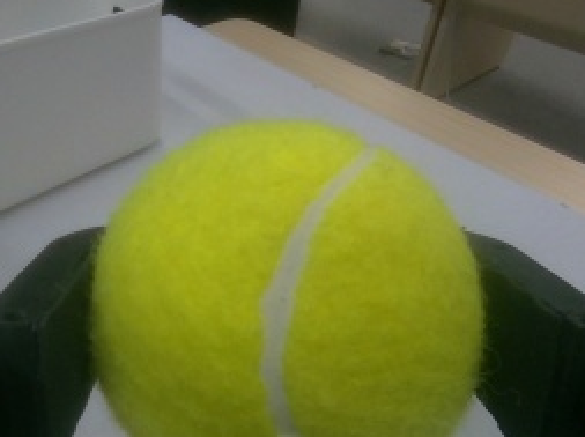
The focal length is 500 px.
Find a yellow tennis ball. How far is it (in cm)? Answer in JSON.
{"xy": [287, 331], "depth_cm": 6.4}
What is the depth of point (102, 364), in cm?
7.8
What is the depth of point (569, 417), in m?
0.069
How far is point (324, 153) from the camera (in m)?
0.073
